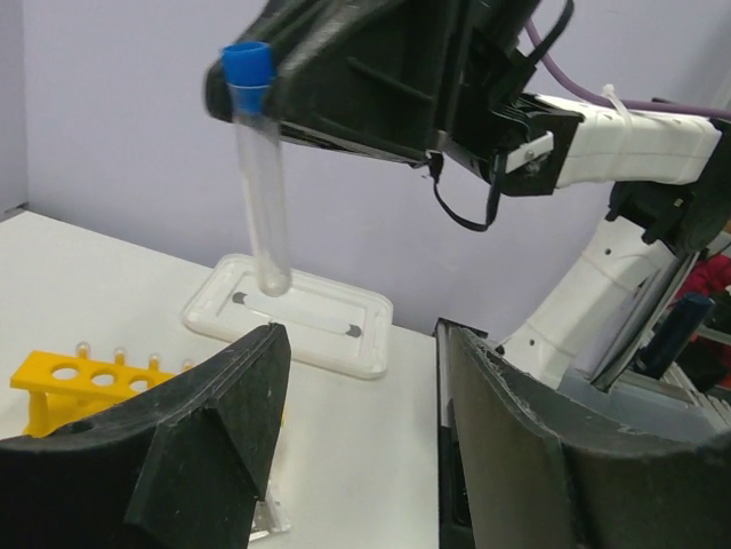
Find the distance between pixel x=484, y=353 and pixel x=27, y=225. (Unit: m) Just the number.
0.86
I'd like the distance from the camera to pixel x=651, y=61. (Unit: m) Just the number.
0.69
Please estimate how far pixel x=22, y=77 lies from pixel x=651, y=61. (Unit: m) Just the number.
0.92
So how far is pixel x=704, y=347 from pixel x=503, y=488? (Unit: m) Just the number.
1.85
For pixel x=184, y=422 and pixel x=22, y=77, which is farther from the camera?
pixel x=22, y=77
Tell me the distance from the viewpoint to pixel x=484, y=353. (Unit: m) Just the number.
0.11
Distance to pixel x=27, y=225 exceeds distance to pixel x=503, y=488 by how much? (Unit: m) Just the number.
0.70
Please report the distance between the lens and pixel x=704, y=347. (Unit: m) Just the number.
1.56
